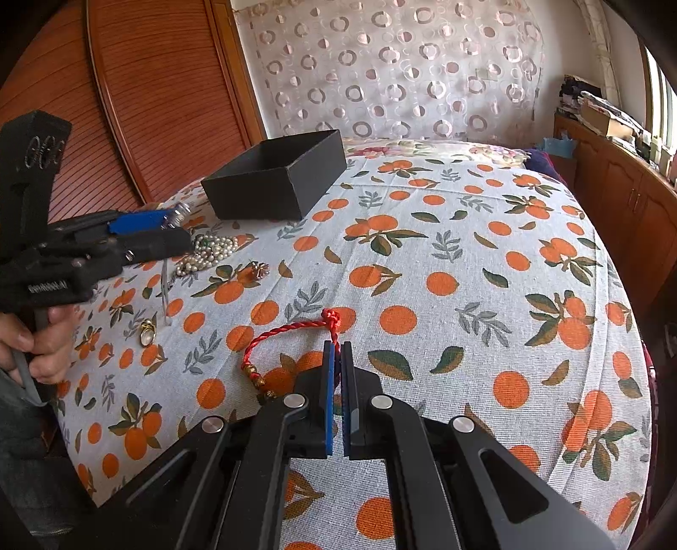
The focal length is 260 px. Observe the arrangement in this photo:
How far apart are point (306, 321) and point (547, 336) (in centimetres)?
14.9

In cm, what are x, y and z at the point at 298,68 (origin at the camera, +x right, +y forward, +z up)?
(-31.5, 156.7, 176.9)

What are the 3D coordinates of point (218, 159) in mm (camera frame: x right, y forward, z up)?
(-588, 1090, 623)

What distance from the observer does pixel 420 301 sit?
0.502ft

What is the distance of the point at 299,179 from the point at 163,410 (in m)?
0.218

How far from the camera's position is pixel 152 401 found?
13.2 cm

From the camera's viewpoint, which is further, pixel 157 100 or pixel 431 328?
pixel 157 100

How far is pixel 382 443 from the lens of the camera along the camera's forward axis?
0.064 metres

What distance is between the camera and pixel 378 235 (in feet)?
0.675

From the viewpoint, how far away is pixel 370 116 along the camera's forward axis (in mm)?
1750

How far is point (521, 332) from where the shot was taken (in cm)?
12.1

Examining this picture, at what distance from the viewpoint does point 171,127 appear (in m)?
0.785

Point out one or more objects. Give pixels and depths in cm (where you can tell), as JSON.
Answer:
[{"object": "box", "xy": [278, 177], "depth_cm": 21.4}, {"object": "red cord bracelet", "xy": [287, 339]}, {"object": "small flower brooch", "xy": [258, 269], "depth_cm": 19.8}, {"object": "wooden panel", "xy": [148, 85]}, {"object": "orange-print cloth", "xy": [466, 275], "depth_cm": 16.0}]

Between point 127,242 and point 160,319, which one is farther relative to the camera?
point 160,319

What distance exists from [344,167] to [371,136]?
6.312 ft

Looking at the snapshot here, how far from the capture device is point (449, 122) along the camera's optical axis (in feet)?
5.159

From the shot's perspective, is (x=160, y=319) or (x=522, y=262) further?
(x=160, y=319)

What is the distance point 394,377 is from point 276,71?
243.7 cm
